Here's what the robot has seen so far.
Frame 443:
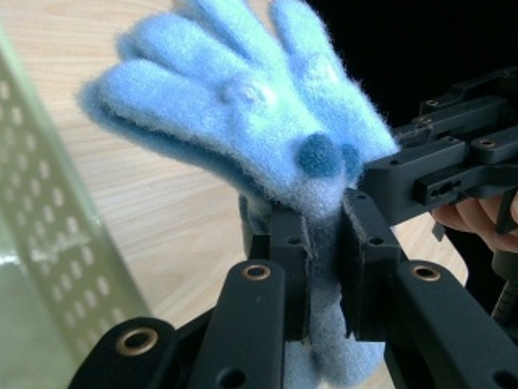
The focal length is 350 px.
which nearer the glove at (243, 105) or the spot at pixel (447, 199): the glove at (243, 105)
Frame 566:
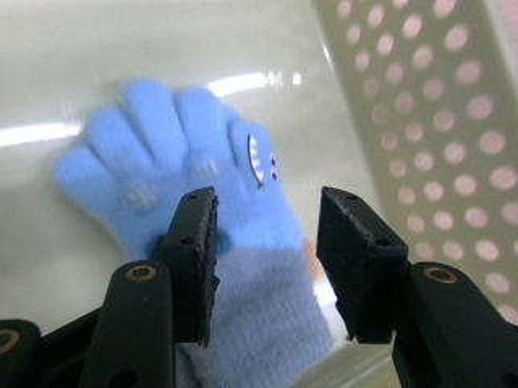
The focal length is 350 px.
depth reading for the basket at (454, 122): 16 centimeters
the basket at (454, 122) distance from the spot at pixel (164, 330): 15 centimeters
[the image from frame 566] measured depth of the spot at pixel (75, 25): 15 centimeters
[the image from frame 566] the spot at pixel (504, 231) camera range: 15 centimeters
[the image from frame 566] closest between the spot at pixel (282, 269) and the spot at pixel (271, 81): the spot at pixel (282, 269)
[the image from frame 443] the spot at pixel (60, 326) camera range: 19 centimeters
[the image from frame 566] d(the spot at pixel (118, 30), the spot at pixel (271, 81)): 8 centimeters
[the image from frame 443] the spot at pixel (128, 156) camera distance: 28 centimeters
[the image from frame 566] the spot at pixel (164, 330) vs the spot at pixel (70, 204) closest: the spot at pixel (164, 330)
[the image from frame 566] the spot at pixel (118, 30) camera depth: 16 centimeters
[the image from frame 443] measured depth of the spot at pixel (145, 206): 27 centimeters
